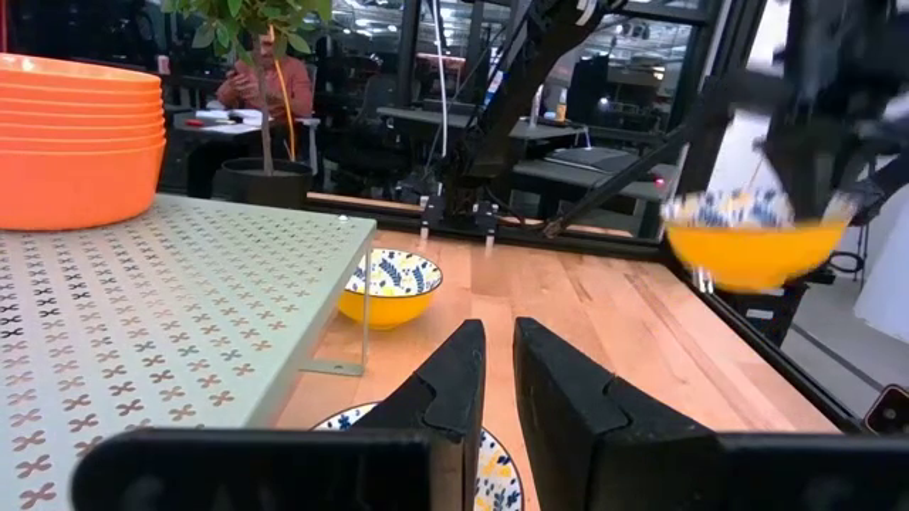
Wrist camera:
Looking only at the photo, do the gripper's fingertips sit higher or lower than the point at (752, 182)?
lower
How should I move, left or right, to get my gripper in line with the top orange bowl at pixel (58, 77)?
left
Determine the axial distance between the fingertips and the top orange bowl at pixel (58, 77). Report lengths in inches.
roughly 6.2 inches
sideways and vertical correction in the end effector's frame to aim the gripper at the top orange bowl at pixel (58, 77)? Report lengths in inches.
8.6 inches left and 2.5 inches up
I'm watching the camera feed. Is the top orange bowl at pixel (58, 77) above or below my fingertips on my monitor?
above
